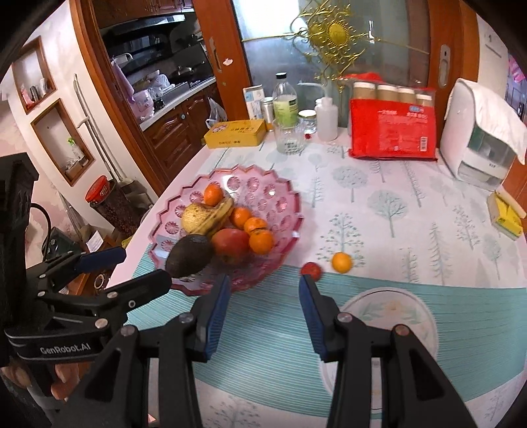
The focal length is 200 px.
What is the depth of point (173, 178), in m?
1.40
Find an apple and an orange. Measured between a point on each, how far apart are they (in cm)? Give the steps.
Apple: pixel (229, 243), depth ≈ 30.4 cm
Orange: pixel (260, 239), depth ≈ 30.3 cm
Difference in the image plane ≈ 4.8 cm
Depth difference = 30.4 − 30.3 = 0.1 cm
Distance = √(difference in the image plane² + depth difference²) = √(4.8² + 0.1²) = 4.8 cm
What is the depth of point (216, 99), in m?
1.66
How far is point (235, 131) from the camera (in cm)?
56.6
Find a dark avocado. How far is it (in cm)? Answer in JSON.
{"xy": [193, 252], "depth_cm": 27.9}
